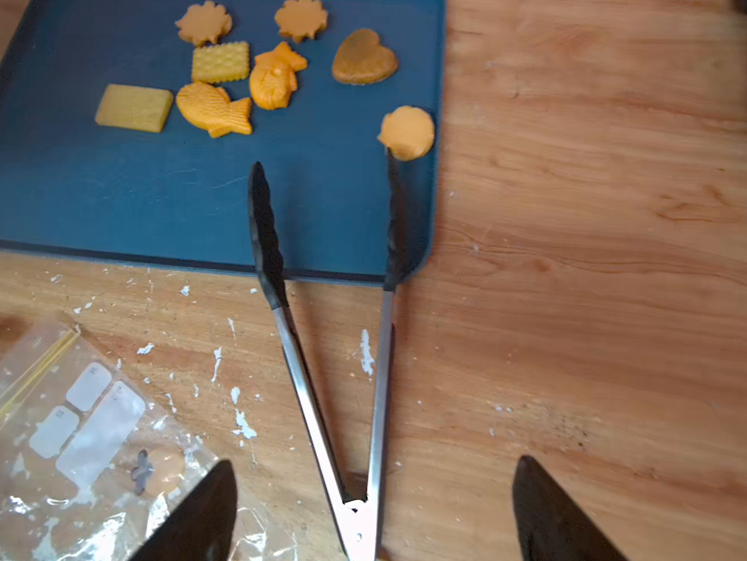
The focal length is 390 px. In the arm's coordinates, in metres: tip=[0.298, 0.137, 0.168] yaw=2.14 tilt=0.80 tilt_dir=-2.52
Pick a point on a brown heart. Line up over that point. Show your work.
Brown heart: pixel (364, 62)
Spot straight below the gripper: (392, 436)
Error right in the image ≈ -0.022 m
Error up in the image ≈ 0.259 m
Image right, in the arm's axes = (cos(yaw), sin(yaw)) = (cos(2.14), sin(2.14)) = (-0.539, 0.842)
Image up, in the arm's axes = (-sin(yaw), cos(yaw)) = (-0.842, -0.539)
Move = error right × image right + error up × image up = -0.022 × (-0.539, 0.842) + 0.259 × (-0.842, -0.539) = (-0.206, -0.158) m
Target = tip + move = (0.298, 0.137) + (-0.206, -0.158) = (0.092, -0.021) m
Length of the move = √((-0.206)² + (-0.158)²) = 0.260 m
Lined up before the move (within 0.02 m)? 0.260 ≥ 0.02, so no
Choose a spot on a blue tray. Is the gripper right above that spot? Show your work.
Blue tray: pixel (58, 185)
Spot straight below the gripper: (392, 436)
Error right in the image ≈ -0.266 m
Error up in the image ≈ 0.168 m
Image right, in the arm's axes = (cos(yaw), sin(yaw)) = (cos(2.14), sin(2.14)) = (-0.539, 0.842)
Image up, in the arm's axes = (-sin(yaw), cos(yaw)) = (-0.842, -0.539)
Move = error right × image right + error up × image up = -0.266 × (-0.539, 0.842) + 0.168 × (-0.842, -0.539) = (0.002, -0.315) m
Target = tip + move = (0.298, 0.137) + (0.002, -0.315) = (0.300, -0.178) m
Length of the move = √(0.002² + (-0.315)²) = 0.315 m
Lined up (within 0.02 m)? 0.315 ≥ 0.02, so no
